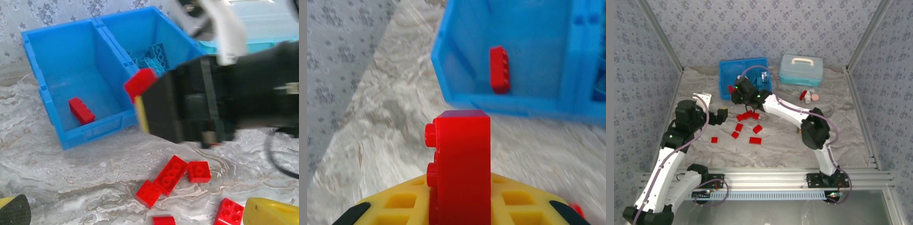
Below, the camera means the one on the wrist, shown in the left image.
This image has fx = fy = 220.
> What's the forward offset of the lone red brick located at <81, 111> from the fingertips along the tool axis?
31.7 centimetres
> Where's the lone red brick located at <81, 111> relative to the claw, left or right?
Left
